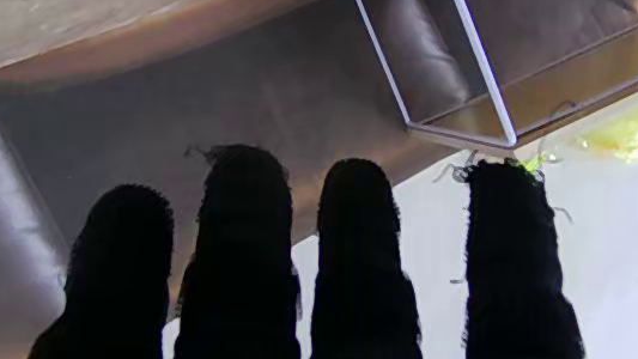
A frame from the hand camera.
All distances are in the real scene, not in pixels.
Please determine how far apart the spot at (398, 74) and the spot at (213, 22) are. 0.189 m
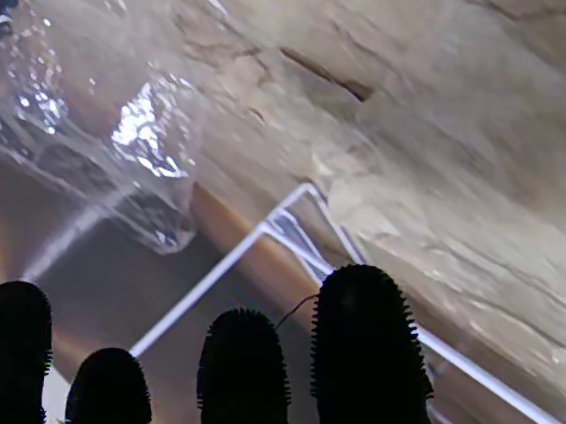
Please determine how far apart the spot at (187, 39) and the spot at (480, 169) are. 0.149 m
